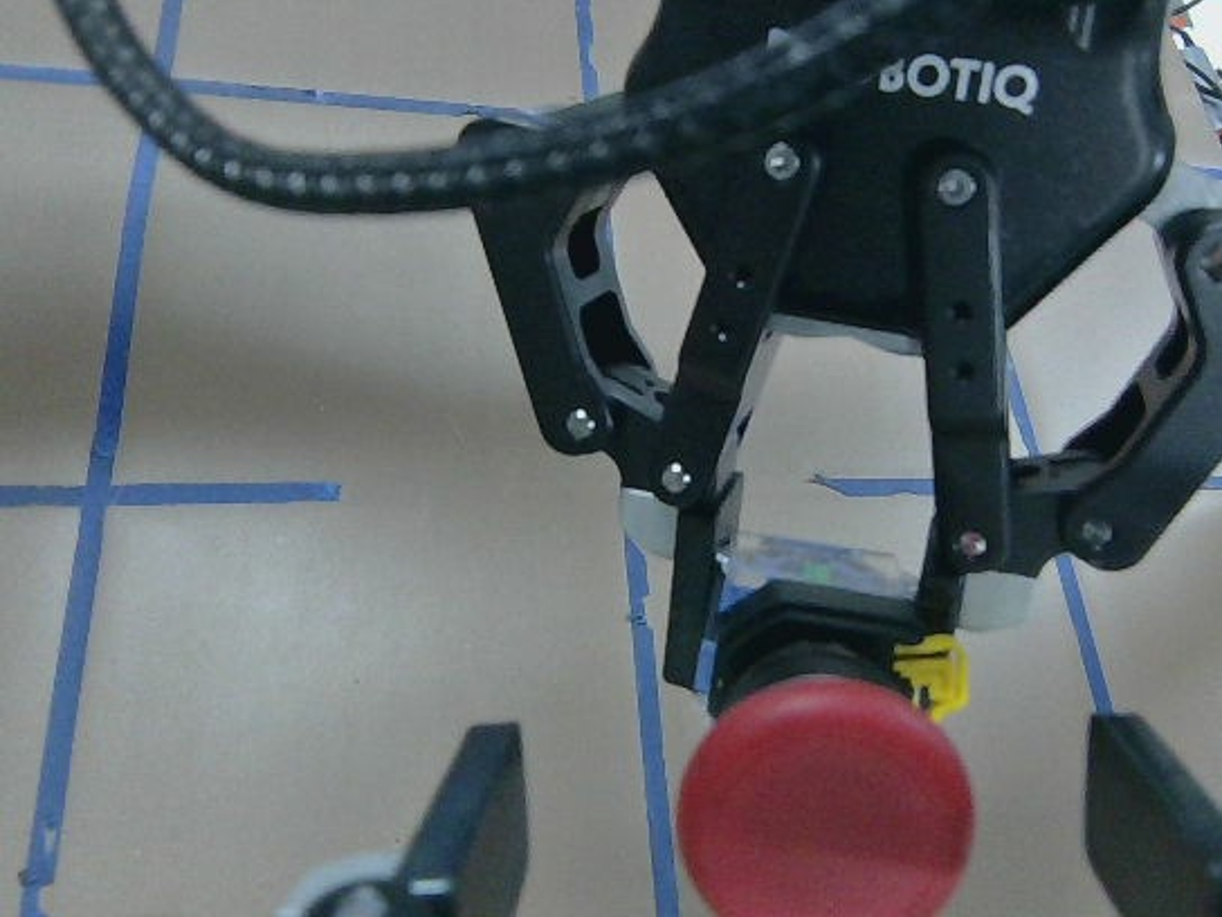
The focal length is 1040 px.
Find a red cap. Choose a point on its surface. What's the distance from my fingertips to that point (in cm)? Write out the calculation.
Where the fingertips would meet: pixel (800, 754), depth ≈ 16.0 cm
Red cap: pixel (825, 799), depth ≈ 13.1 cm
Ahead = object depth − fingertip depth = 13.1 − 16.0 = -2.9 cm
Right of the fingertips ≈ 0.1 cm
Down from the fingertips ≈ -0.5 cm
Distance = √(ahead² + right² + down²) = √((-2.9)² + 0.1² + (-0.5)²) = 2.9 cm
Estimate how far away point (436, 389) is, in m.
0.527
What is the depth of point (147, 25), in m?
0.588
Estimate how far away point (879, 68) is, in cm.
11.3
